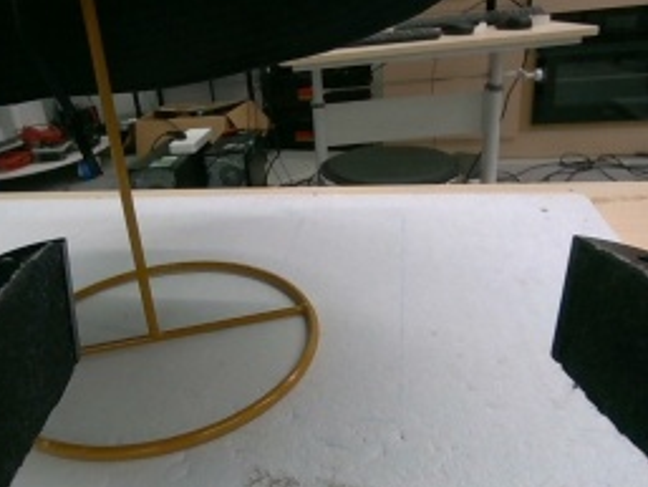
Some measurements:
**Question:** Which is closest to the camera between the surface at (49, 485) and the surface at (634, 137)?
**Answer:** Checking the surface at (49, 485) against the surface at (634, 137), the one with less depth is the surface at (49, 485).

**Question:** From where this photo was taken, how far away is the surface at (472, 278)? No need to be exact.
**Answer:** Measured from the camera, the surface at (472, 278) is 0.32 meters away.

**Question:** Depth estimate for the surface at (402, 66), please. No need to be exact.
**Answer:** Seen from the camera, the surface at (402, 66) lies at a depth of 2.52 meters.

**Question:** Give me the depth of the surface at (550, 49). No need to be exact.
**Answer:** The distance between the lens and the surface at (550, 49) is 2.44 meters.

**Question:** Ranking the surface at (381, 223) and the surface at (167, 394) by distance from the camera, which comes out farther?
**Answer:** Looking at the surface at (381, 223) and the surface at (167, 394), the one further back is the surface at (381, 223).

